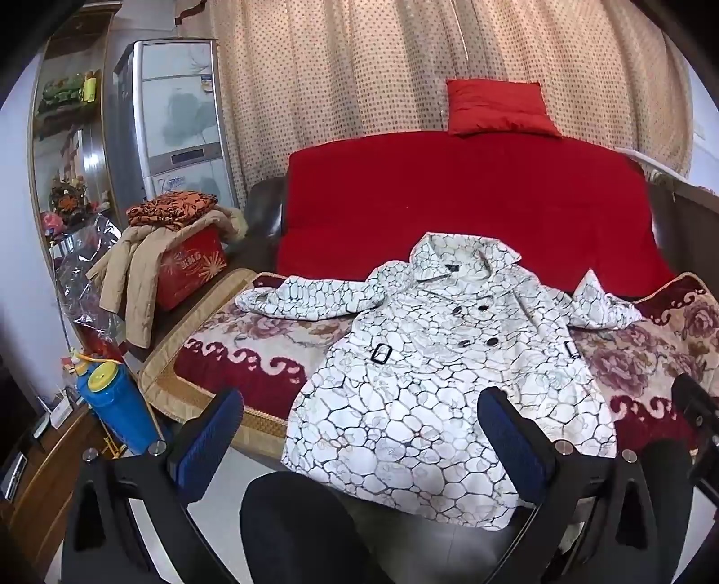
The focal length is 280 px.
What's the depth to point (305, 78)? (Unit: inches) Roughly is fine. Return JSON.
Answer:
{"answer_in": 35}
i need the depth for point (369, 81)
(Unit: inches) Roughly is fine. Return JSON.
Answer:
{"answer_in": 34}
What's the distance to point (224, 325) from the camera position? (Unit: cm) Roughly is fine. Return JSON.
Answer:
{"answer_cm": 69}
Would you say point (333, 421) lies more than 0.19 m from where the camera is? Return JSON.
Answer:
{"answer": true}
